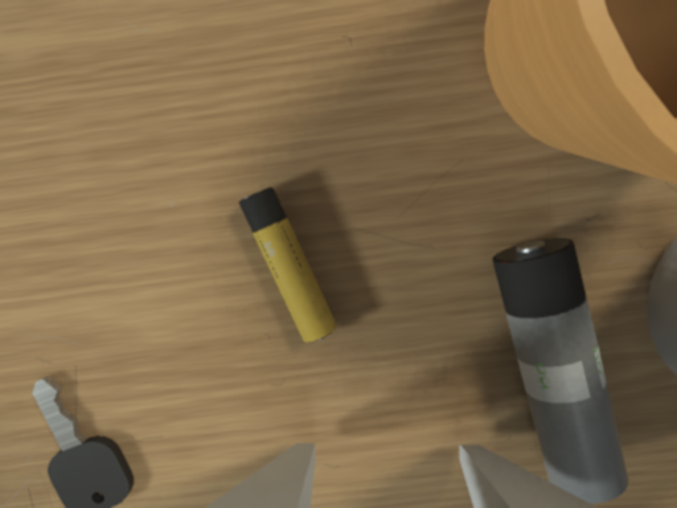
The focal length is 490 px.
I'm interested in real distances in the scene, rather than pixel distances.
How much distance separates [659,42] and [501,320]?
3.36 inches

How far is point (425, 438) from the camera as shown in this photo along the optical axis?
0.496ft

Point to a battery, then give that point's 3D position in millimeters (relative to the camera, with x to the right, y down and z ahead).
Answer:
[562,368], at (58, 29, 126)

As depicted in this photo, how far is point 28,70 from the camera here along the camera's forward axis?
13.6 centimetres

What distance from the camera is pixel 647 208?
14.0 cm

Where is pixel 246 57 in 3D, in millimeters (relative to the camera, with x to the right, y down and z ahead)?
(-25, -54, 135)

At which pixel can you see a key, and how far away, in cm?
[82,457], 14.9 cm

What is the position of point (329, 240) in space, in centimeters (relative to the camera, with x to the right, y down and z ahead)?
(-0.2, -0.4, 14.2)

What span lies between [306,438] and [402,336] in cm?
4.4

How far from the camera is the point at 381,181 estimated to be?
14.0 centimetres

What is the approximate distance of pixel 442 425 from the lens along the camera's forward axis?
15.0 centimetres

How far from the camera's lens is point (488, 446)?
151 mm

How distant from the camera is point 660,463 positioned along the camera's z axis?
151 millimetres

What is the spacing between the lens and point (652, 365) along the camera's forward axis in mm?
147

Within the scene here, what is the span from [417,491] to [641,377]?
77 mm

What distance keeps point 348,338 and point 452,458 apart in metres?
0.051
